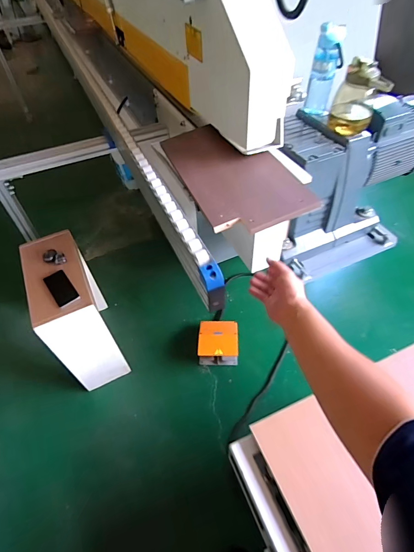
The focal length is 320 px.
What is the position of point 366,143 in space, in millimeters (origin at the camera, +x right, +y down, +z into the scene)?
(471, -390, 949)

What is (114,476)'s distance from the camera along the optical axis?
3.905 ft

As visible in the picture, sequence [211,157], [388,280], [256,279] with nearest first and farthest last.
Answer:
[256,279], [211,157], [388,280]

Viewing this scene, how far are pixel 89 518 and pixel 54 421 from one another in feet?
1.427

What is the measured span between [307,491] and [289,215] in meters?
0.592

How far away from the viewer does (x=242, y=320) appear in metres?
1.585

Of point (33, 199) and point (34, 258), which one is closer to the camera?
point (34, 258)

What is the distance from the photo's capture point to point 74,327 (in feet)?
3.621

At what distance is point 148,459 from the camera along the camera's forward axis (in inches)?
48.66

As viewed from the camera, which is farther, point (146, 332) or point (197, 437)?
point (146, 332)

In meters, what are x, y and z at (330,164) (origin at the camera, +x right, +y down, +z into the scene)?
(0.349, -0.317, 0.914)

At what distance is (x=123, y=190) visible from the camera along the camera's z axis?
2.146 m

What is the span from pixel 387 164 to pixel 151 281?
48.09 inches

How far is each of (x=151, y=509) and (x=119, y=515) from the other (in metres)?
0.108

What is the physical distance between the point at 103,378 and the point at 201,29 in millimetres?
1257

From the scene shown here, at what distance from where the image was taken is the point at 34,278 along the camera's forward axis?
1.134 m

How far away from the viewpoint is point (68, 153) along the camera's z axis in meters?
1.325

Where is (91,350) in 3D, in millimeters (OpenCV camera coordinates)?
(-437, 280, 1223)

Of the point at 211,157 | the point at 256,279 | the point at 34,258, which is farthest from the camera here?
the point at 34,258

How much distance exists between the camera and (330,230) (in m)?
1.090

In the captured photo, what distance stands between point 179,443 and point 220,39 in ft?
4.334

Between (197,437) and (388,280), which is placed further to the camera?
(388,280)

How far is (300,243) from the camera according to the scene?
1.082 meters
